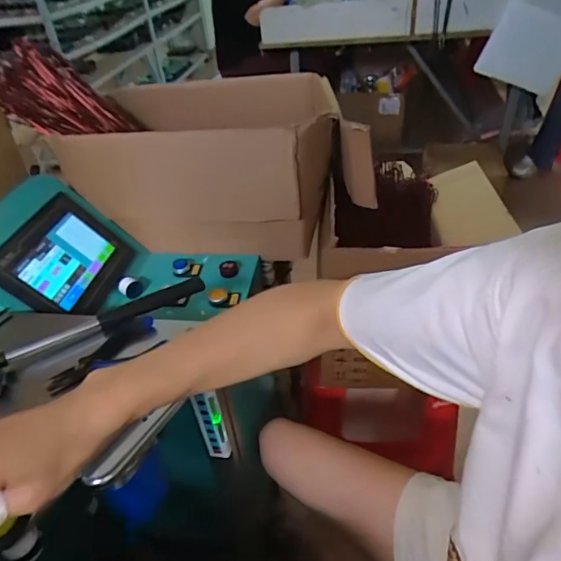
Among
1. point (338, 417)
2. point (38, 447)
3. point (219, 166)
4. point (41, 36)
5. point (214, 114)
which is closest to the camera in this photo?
point (38, 447)

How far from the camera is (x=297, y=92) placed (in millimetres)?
840

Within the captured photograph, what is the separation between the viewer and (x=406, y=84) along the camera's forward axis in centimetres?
238.4

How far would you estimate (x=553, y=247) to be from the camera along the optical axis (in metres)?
0.257

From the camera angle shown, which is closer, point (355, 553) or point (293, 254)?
point (293, 254)

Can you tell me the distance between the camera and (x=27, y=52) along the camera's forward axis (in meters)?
0.740

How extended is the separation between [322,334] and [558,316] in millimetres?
200

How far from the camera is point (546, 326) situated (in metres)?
0.250

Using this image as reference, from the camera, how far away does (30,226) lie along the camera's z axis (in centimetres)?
62.5

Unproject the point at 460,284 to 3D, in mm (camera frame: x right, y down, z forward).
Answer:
(120, 2, 306)

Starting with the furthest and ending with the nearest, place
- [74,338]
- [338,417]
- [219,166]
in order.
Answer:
[338,417] > [219,166] > [74,338]

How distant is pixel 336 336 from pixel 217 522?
0.667 metres

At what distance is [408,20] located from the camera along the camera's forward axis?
1.873 meters

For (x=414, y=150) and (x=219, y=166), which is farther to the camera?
(x=414, y=150)

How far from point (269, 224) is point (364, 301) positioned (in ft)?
1.289

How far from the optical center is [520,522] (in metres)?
0.297

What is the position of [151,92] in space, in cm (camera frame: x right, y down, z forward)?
(-24.2, -35.2, 84.9)

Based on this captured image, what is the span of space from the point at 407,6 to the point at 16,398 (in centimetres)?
198.2

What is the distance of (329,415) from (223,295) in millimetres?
547

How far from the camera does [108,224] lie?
2.469ft

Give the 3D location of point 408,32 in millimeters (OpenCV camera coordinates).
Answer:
(526, -1026, 1905)

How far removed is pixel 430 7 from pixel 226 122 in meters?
1.395
